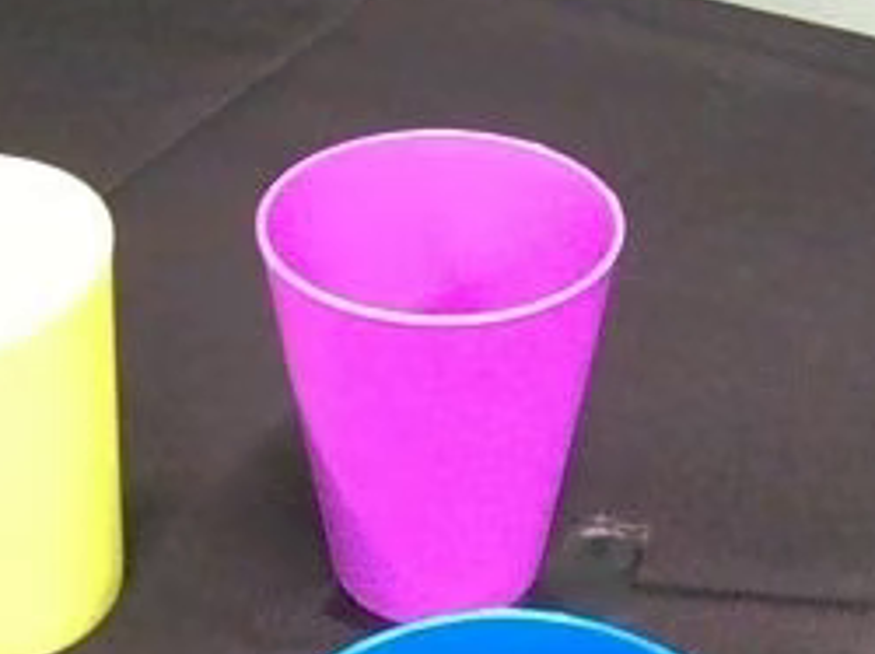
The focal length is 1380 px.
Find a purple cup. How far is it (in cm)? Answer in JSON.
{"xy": [442, 260], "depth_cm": 27.8}
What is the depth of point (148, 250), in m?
0.381
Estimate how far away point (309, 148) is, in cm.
42.2
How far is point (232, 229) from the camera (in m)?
0.389
